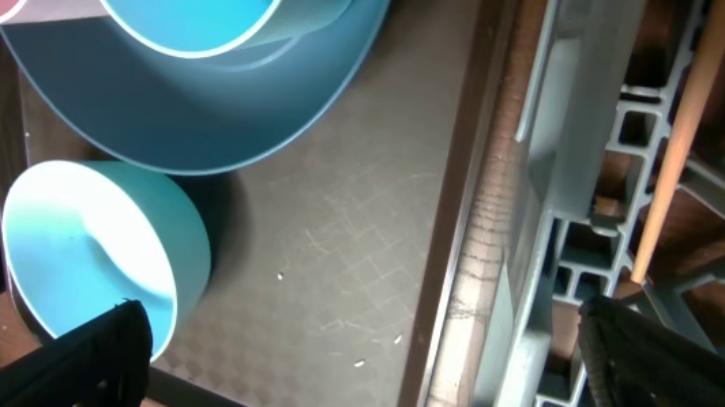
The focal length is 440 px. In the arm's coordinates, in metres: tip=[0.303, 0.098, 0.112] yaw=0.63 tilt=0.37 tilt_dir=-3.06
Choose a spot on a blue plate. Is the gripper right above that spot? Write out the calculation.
Blue plate: at (188, 116)
Where the gripper would land: (437, 191)
Gap right in the picture ≈ -0.123 m
Gap up in the picture ≈ 0.032 m
Picture right, in the arm's axes = (cos(yaw), sin(yaw)) = (cos(0.63), sin(0.63)) = (0.808, 0.589)
Picture up, in the arm's axes = (-sin(yaw), cos(yaw)) = (-0.589, 0.808)
Move = gap right × picture right + gap up × picture up = -0.123 × (0.808, 0.589) + 0.032 × (-0.589, 0.808) = (-0.118, -0.047) m
Goal = tip + move = (0.303, 0.098) + (-0.118, -0.047) = (0.185, 0.051) m
Length of the move = √((-0.118)² + (-0.047)²) = 0.127 m
Lined up (within 0.02 m)? 0.127 ≥ 0.02, so no
